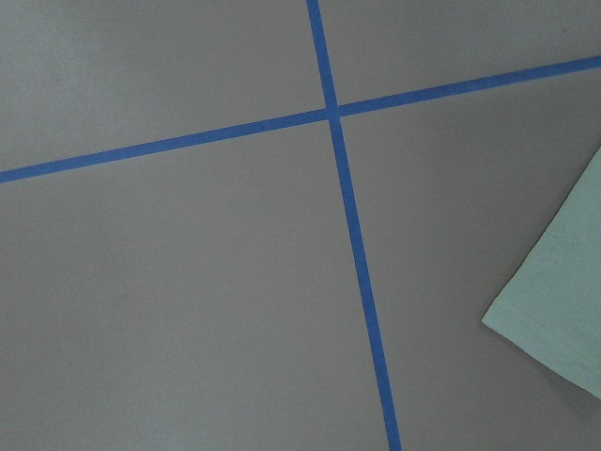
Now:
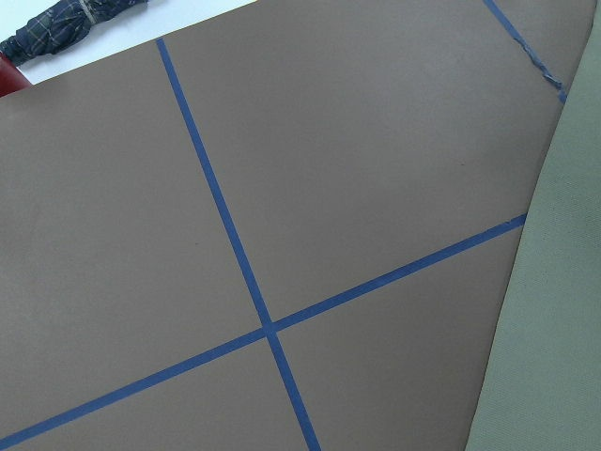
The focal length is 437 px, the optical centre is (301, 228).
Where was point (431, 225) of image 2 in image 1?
[549, 32]
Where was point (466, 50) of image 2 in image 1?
out of view
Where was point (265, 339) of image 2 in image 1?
[326, 122]
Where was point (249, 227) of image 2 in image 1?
out of view
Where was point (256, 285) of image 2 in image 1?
[328, 60]
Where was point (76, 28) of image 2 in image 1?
out of view
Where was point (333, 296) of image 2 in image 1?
[413, 91]
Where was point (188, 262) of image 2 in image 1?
[254, 17]
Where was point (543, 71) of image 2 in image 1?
out of view
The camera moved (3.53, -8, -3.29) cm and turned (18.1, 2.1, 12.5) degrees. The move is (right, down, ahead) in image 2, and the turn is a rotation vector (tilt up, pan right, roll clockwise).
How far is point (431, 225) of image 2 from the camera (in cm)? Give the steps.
Match in image 1: (549, 32)
Lens distortion: small
Corrected for the turn = (549, 32) rotated by (-18.1, -2.1, -12.5) degrees = (477, 142)
Disparity in y = 142 − 225 = -83 px
Pixels from centre = 142 − 228 = -86 px
Depth = (focal length × move down − pixels from centre × move ahead) ÷ disparity = (437 × (-8) − (-86) × (-3.29)) ÷ (-83) = (-3496 − 282.94) ÷ (-83) = -3778.94 ÷ (-83) = 45.5 cm
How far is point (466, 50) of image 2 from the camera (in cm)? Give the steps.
Match in image 1: out of view, so can't triangulate
Depth by eye ≈ 52.4 cm
